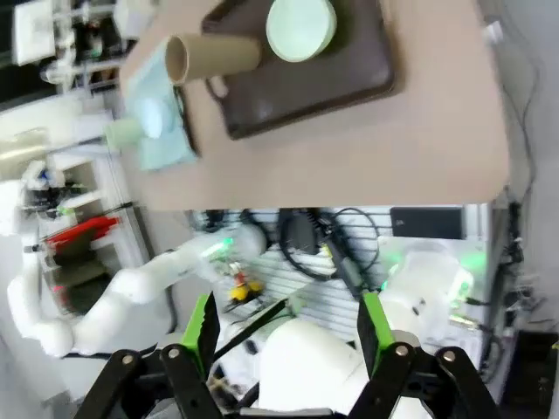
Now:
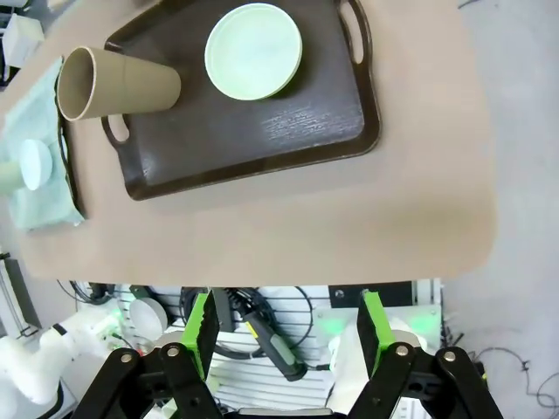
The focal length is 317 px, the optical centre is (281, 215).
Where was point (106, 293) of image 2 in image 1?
[216, 223]
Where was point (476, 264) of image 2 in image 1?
[491, 195]
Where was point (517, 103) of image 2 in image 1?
out of view
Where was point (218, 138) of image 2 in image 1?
[289, 89]
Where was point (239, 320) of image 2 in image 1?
[320, 245]
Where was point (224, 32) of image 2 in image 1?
[279, 9]
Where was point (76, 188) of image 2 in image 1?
[191, 133]
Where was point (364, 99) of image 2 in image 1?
[386, 53]
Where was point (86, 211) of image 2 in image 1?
[200, 151]
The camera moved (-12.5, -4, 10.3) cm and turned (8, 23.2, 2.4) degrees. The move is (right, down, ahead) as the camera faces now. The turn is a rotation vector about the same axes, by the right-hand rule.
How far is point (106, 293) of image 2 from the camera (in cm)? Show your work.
Match in image 1: (216, 223)
Lens distortion: too large to triangulate
Depth ≈ 80.8 cm
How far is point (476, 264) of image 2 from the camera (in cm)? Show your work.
Match in image 1: (491, 195)
Lens distortion: too large to triangulate
Depth ≈ 33.6 cm
